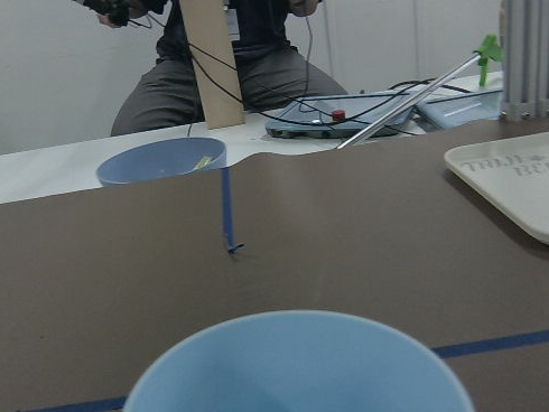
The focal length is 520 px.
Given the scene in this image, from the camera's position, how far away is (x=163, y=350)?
352 mm

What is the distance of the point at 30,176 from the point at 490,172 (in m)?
0.944

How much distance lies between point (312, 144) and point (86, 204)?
20.02 inches

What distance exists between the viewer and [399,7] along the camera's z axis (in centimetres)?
243.5

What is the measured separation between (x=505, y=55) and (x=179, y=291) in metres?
0.494

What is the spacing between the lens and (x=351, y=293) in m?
0.383

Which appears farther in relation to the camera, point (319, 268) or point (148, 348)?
point (319, 268)

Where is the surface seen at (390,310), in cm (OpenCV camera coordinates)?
(7.9, 7.2, 35.9)

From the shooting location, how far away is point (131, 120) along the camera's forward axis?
1389mm

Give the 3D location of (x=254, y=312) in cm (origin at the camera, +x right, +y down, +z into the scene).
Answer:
(-1.4, 7.8, 37.8)

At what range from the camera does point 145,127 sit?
1.378 m

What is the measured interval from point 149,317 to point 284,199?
0.708 ft

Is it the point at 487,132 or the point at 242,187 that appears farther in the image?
the point at 487,132

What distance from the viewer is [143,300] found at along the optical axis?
0.412 metres

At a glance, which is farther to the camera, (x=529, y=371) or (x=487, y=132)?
(x=487, y=132)

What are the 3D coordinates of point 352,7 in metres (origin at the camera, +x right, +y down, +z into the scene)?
(0.357, -0.914, 2.413)

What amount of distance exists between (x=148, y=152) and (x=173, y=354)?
0.682 meters

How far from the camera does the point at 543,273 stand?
1.230ft

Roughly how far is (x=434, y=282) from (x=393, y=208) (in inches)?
5.11

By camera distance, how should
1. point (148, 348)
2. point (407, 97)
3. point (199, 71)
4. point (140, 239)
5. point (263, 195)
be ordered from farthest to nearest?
point (199, 71) → point (407, 97) → point (263, 195) → point (140, 239) → point (148, 348)

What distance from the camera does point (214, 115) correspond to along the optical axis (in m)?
1.237

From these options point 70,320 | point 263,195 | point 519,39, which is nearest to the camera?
point 70,320

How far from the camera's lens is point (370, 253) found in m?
0.432
